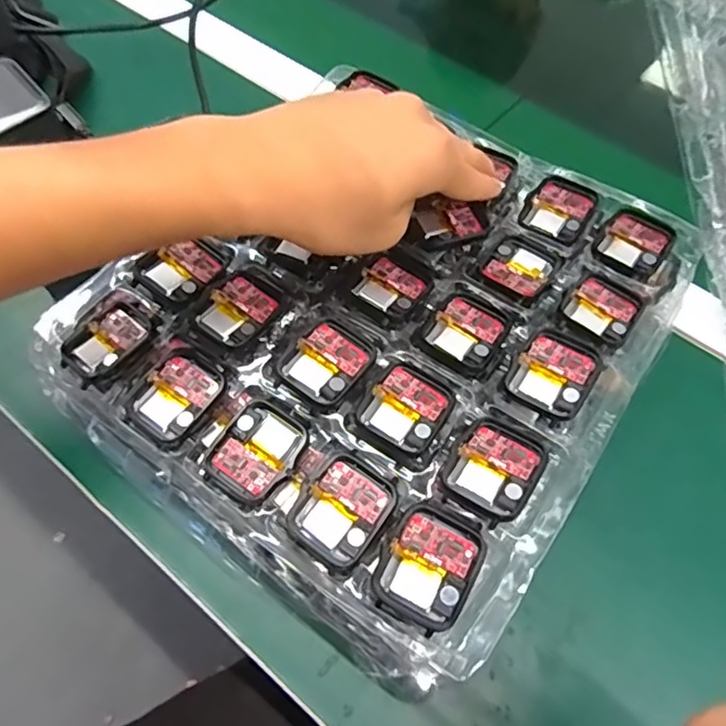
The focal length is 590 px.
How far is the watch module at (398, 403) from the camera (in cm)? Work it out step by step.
Edges: (370, 388), (439, 430)
Actual size ≈ 3.8 cm
Apparent size = √((439 - 370)² + (430 - 388)²) = 81 px
Depth = focal length · actual size / apparent size = 590 · 3.8 / 81 = 27.7 cm
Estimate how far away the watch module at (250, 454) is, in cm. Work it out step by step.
Edges: (284, 414), (227, 494)
Actual size ≈ 4.5 cm
Apparent size = √((284 - 227)² + (494 - 414)²) = 98 px
Depth = focal length · actual size / apparent size = 590 · 4.5 / 98 = 27.1 cm
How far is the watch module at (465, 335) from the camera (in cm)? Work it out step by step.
Edges: (429, 316), (496, 355)
Actual size ≈ 4.0 cm
Apparent size = √((496 - 429)² + (355 - 316)²) = 78 px
Depth = focal length · actual size / apparent size = 590 · 4.0 / 78 = 30.3 cm
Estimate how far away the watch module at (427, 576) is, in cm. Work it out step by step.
Edges: (454, 514), (399, 617)
Actual size ≈ 4.8 cm
Apparent size = √((454 - 399)² + (617 - 514)²) = 117 px
Depth = focal length · actual size / apparent size = 590 · 4.8 / 117 = 24.2 cm
